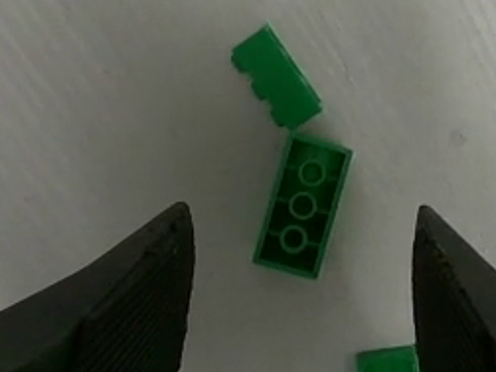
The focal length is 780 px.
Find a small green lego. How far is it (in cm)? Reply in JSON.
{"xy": [303, 196], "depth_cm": 18.5}
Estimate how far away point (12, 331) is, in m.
0.087
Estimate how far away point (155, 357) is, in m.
0.118
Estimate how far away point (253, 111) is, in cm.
19.0
